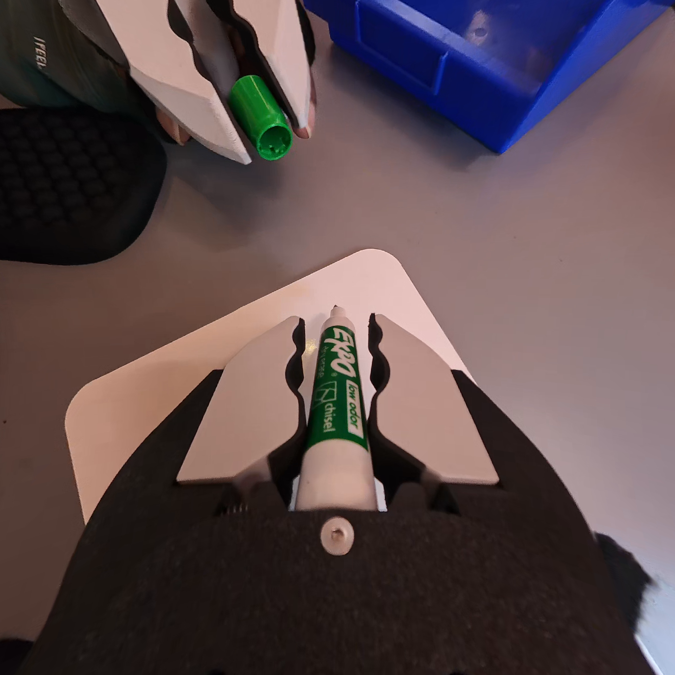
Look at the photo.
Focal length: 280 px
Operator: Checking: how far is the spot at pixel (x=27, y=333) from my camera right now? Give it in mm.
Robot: 192 mm.
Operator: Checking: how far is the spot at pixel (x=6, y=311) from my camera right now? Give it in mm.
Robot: 198 mm.
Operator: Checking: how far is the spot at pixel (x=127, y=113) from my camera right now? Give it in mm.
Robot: 221 mm.
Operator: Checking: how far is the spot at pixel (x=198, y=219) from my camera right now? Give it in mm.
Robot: 209 mm.
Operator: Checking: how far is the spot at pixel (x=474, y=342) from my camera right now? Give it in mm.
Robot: 172 mm.
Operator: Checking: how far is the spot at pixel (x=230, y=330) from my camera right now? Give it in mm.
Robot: 183 mm.
